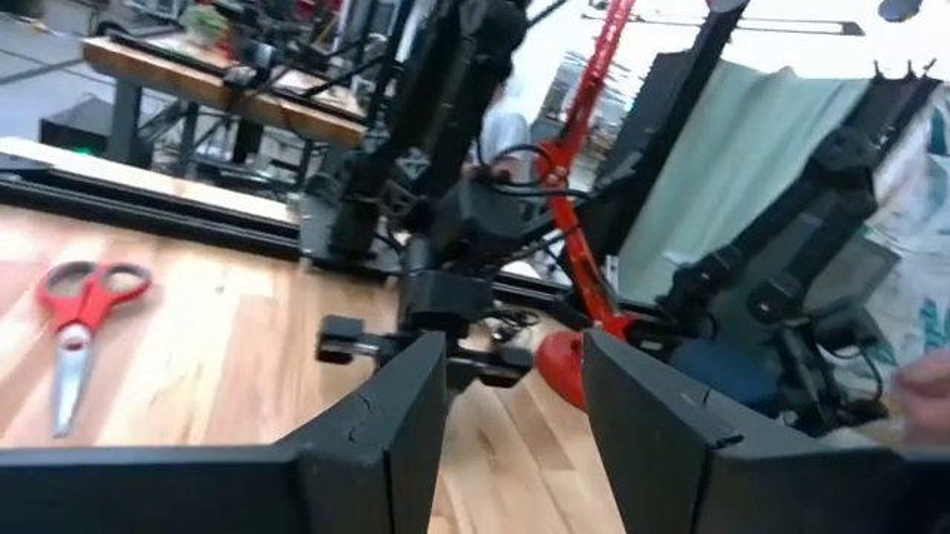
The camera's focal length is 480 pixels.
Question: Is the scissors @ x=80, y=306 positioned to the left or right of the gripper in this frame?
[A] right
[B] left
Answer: [B] left

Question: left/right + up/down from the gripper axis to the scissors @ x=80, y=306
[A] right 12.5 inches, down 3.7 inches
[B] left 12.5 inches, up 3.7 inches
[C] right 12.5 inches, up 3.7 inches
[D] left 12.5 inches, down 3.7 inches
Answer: [D] left 12.5 inches, down 3.7 inches

